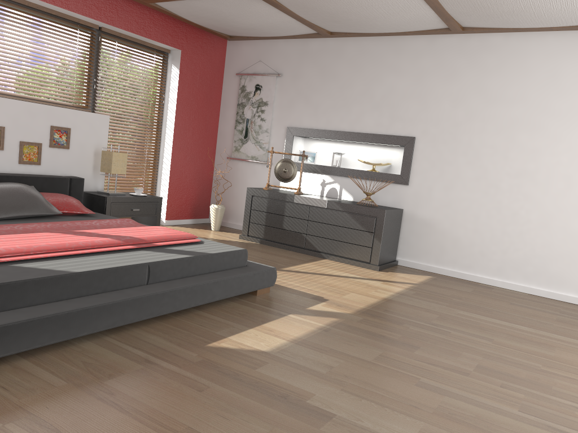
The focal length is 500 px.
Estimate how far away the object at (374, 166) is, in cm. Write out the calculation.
Edge pixels: (357, 160), (390, 163)
Physical span ≈ 37.7 cm
Apparent span = √((390 - 357)² + (163 - 160)²) = 33 px
Distance = focal length · physical span / apparent span = 500 · 37.7 / 33 = 571.2 cm
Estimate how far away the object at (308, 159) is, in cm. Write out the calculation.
Edge pixels: (298, 157), (315, 157)
Physical span ≈ 20.9 cm
Apparent span = 315 - 298 = 17 px
Distance = focal length · physical span / apparent span = 500 · 20.9 / 17 = 614.7 cm
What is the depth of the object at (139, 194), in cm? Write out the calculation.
Edge pixels: (129, 194), (147, 195)
Physical span ≈ 19.2 cm
Apparent span = √((147 - 129)² + (195 - 194)²) = 18 px
Distance = focal length · physical span / apparent span = 500 · 19.2 / 18 = 533.3 cm
